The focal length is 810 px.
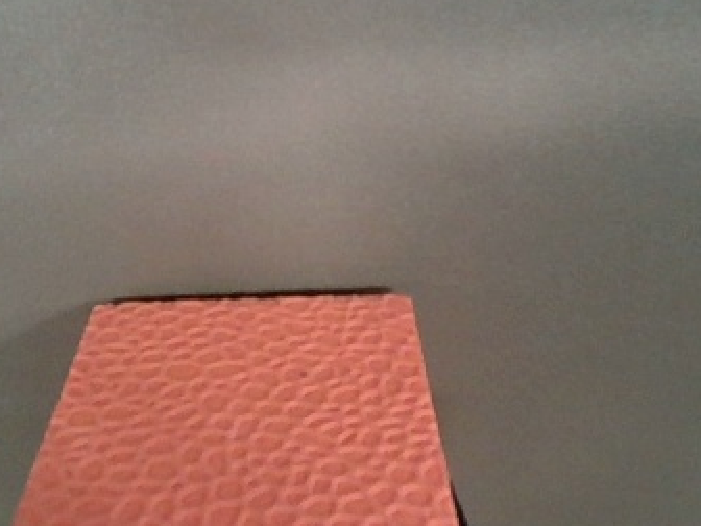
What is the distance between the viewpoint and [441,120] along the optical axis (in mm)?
140

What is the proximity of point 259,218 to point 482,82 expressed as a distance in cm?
4.6

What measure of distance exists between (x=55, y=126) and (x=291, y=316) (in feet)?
0.172

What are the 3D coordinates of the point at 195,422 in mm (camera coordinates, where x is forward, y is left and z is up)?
(122, 23, -24)

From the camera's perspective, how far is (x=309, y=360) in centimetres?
13.5

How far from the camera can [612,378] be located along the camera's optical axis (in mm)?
171

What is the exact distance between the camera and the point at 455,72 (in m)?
0.136

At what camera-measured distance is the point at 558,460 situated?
7.12 inches

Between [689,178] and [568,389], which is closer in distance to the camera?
[689,178]

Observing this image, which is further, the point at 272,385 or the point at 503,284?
the point at 503,284

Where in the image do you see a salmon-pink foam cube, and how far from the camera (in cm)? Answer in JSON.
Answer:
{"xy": [232, 474], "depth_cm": 11.4}

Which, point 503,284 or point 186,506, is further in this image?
point 503,284

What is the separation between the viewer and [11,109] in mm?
131

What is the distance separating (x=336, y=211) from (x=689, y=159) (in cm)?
6.5

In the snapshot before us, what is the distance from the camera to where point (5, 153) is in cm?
13.4

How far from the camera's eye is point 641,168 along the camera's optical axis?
0.149 metres

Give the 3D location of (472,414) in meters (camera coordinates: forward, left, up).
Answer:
(0.172, -0.025, -0.031)

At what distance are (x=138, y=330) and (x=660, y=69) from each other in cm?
10.1
